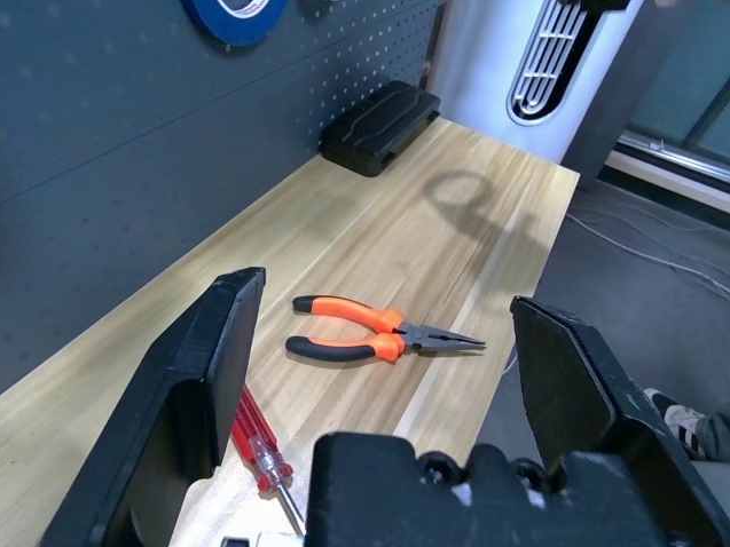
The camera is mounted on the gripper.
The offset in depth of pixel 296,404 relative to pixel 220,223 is -0.08 m.
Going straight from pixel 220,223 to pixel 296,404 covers 0.19 m.
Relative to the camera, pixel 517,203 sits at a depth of 0.55 m.
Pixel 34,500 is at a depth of 0.27 m.
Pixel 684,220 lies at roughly 1.62 m from the camera.
